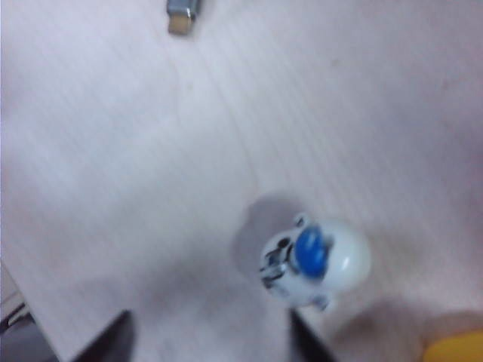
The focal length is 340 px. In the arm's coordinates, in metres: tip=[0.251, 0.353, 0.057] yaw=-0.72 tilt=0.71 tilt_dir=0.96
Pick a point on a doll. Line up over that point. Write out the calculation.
Doll: at (318, 259)
Where the gripper would land: (226, 297)
Offset right in the picture ≈ 0.029 m
Offset up in the picture ≈ 0.016 m
Picture right, in the arm's axes = (cos(yaw), sin(yaw)) = (cos(-0.72), sin(-0.72)) = (0.752, -0.659)
Picture up, in the arm's axes = (-sin(yaw), cos(yaw)) = (0.659, 0.752)
Move = offset right × picture right + offset up × picture up = 0.029 × (0.752, -0.659) + 0.016 × (0.659, 0.752) = (0.032, -0.007) m
Goal = tip + move = (0.251, 0.353) + (0.032, -0.007) = (0.283, 0.346) m
Length of the move = √(0.032² + (-0.007)²) = 0.033 m
Lined up before moving (within 0.02 m)? 0.033 ≥ 0.02, so no
